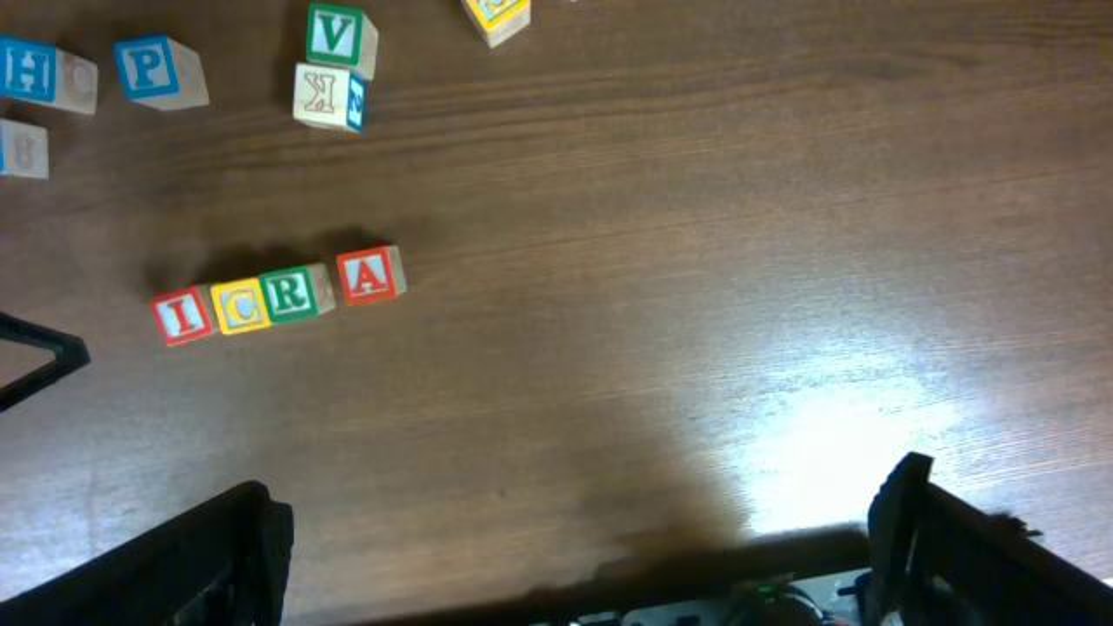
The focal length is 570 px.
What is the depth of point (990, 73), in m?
0.357
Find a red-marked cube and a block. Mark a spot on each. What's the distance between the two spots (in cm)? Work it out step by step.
Red-marked cube: at (183, 312), depth ~ 33.2 cm
Block: at (157, 61), depth ~ 31.0 cm
Gap across the image ~ 13.9 cm
Depth gap = 33.2 - 31.0 = 2.2 cm
Straight-line distance = sqrt(gap across the image**2 + depth gap**2) = sqrt(13.9**2 + 2.2**2) = 14.1 cm
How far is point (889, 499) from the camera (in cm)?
8.9
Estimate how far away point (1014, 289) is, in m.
0.380
